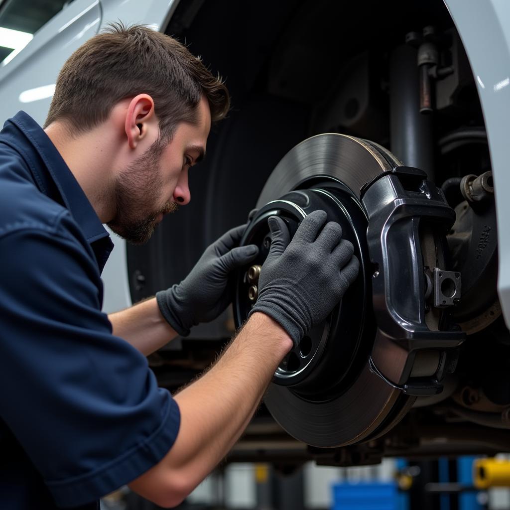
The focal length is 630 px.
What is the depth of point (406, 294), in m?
0.797
